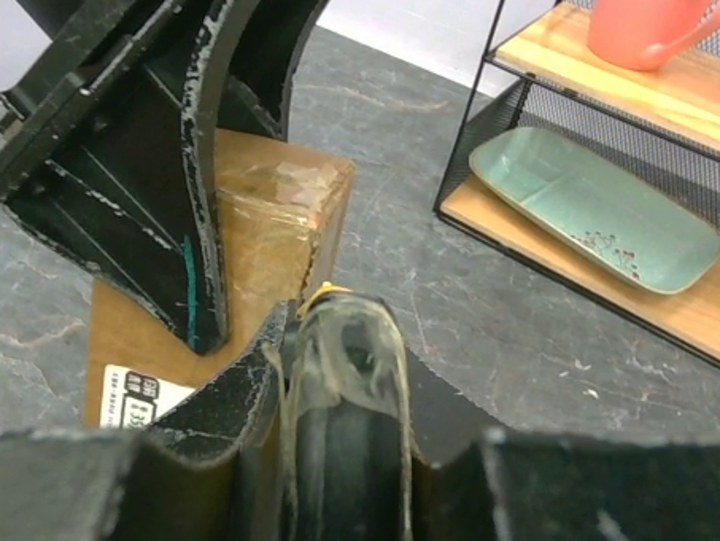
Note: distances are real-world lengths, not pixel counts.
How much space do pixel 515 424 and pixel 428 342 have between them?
8.3cm

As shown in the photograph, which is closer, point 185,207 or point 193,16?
point 193,16

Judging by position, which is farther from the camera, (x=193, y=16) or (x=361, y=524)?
(x=193, y=16)

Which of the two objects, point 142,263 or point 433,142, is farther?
point 433,142

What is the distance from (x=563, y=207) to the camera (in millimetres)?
568

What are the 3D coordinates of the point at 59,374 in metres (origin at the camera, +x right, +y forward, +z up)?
(-0.196, 0.402, -0.068)

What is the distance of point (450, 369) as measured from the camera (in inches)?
17.92

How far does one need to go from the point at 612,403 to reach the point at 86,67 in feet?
1.377

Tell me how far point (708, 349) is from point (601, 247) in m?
0.113

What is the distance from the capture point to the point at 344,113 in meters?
0.675

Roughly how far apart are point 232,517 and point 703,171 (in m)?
0.732

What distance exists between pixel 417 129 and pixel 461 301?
0.247 meters

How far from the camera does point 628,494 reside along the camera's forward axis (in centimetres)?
3.4

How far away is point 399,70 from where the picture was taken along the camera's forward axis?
763mm

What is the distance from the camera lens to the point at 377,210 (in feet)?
1.859

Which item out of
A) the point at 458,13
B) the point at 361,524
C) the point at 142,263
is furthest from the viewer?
the point at 458,13

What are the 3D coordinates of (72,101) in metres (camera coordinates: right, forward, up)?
(-0.076, 0.158, 0.045)

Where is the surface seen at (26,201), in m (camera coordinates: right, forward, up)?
(-0.098, 0.178, 0.020)

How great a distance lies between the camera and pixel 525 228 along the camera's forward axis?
1.826ft

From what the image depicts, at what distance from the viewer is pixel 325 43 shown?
2.585 feet

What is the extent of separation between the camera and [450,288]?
1.680 ft

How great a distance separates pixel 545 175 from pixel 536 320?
164 millimetres

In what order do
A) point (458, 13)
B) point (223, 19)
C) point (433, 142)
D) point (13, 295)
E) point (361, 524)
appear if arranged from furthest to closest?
point (458, 13), point (433, 142), point (13, 295), point (223, 19), point (361, 524)
